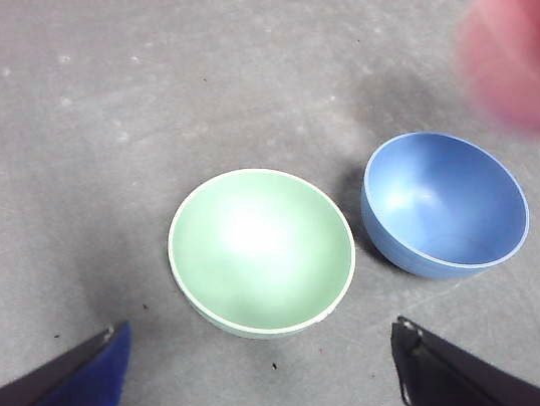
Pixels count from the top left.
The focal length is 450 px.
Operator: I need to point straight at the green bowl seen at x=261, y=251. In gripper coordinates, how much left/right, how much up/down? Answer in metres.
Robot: 0.001 metres to the left and 0.089 metres down
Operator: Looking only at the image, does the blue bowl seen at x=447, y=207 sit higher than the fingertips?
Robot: yes
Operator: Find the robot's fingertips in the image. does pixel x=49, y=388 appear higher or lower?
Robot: lower
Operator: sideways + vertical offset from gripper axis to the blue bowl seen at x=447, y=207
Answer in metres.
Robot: 0.190 metres to the right and 0.060 metres down
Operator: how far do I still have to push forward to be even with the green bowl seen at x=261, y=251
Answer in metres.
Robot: 0.288 metres
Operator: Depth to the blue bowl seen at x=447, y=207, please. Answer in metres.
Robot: 0.470 metres
